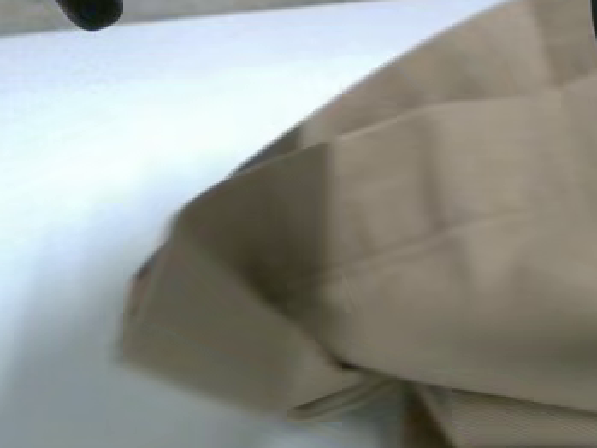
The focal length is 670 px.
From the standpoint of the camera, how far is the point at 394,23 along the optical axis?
578mm

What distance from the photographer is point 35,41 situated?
553 mm

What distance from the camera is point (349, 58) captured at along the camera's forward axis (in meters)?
0.513

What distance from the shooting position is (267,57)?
52.6 cm

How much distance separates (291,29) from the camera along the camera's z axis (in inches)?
22.51
